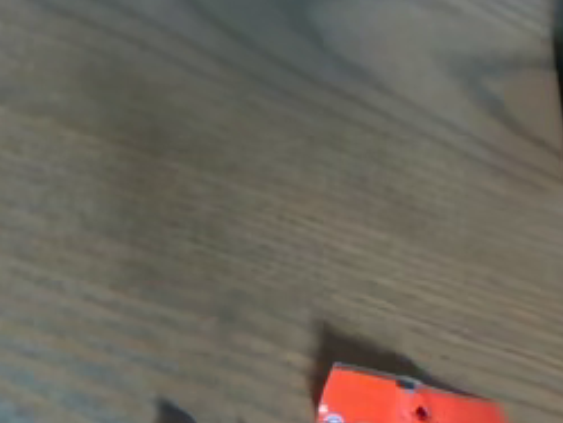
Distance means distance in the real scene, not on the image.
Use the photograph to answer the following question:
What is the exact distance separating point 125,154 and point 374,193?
0.134 m

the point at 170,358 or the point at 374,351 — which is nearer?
the point at 170,358

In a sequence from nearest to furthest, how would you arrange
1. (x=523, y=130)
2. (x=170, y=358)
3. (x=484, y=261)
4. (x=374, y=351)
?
(x=170, y=358) < (x=374, y=351) < (x=484, y=261) < (x=523, y=130)

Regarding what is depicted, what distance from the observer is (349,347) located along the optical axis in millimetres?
379

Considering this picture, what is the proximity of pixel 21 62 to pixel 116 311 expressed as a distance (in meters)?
0.131

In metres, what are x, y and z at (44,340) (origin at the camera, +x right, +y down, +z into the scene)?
(-0.108, 0.060, 0.341)

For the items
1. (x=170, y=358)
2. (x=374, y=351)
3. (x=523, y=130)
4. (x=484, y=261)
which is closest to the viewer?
(x=170, y=358)

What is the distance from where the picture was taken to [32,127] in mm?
365

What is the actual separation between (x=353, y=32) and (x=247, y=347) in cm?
19.1

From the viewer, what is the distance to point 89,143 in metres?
0.370

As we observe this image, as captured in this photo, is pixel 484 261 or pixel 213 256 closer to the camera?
pixel 213 256

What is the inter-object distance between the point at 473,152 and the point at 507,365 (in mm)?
125

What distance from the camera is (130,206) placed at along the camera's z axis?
1.206 ft

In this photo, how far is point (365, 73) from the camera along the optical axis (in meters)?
0.423

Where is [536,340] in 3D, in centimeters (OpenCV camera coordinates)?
(14.7, 7.4, 41.0)

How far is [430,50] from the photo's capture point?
1.440ft

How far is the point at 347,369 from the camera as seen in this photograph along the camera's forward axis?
347mm

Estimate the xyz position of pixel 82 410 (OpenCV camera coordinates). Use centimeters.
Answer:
(-9.1, 9.1, 33.7)

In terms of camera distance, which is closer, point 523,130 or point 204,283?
point 204,283

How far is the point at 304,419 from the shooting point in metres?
0.363

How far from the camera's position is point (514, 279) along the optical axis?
0.416m

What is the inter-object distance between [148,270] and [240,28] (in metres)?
0.143

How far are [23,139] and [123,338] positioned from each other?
0.107m
